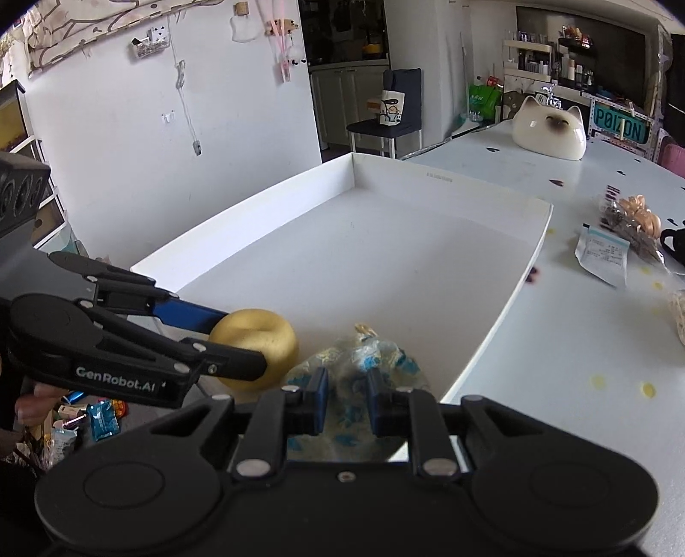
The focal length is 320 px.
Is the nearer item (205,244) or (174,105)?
(205,244)

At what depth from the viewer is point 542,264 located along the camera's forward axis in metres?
0.277

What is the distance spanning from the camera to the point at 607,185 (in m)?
0.427

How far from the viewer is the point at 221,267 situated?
0.320m

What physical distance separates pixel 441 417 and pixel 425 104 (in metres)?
2.390

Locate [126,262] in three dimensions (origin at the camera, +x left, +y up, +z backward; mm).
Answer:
(852, 135, -998)

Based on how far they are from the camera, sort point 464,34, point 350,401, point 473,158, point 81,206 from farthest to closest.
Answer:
point 464,34, point 81,206, point 473,158, point 350,401

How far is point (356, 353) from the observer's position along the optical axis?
0.148 m

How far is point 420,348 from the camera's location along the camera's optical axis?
0.719ft

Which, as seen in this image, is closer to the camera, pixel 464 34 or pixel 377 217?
pixel 377 217

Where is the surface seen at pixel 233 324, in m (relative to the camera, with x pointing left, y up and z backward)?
(0.073, -0.017, -0.194)

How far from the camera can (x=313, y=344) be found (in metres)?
0.231

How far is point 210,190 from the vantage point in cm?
115.0

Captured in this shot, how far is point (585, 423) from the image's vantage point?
15.6 centimetres

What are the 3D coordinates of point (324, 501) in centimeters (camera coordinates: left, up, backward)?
(0.4, -3.6, -4.7)

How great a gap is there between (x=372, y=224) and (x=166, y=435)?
31.8 centimetres

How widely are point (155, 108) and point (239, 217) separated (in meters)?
0.946

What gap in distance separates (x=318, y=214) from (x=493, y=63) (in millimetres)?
2495

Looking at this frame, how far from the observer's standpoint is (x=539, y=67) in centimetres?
131.2

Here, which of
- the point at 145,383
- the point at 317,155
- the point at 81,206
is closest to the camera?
the point at 145,383

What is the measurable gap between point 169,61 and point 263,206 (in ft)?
3.265

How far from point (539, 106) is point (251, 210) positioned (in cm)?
61.5

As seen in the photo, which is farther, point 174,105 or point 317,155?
point 317,155
